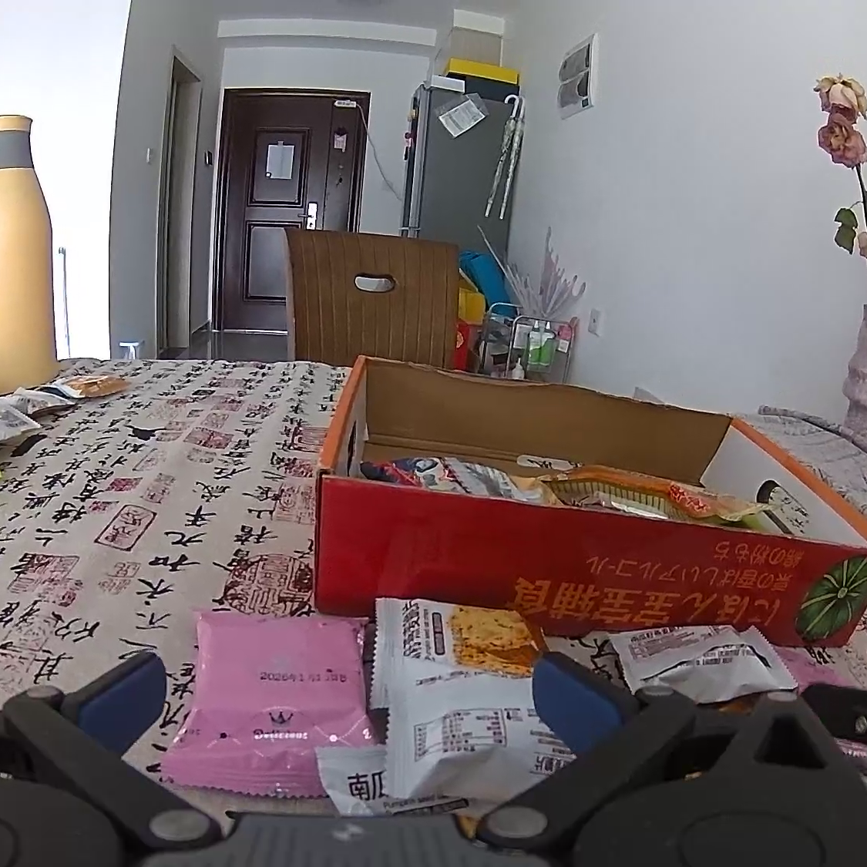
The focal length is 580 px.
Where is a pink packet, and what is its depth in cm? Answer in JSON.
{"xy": [277, 687], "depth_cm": 19.0}
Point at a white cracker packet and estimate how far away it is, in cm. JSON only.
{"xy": [354, 774], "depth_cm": 16.2}
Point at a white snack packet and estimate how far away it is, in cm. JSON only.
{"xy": [466, 735], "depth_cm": 15.4}
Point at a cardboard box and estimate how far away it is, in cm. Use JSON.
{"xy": [577, 572], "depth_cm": 23.3}
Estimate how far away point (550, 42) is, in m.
1.867
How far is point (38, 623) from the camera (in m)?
0.228
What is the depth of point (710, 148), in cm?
101.5
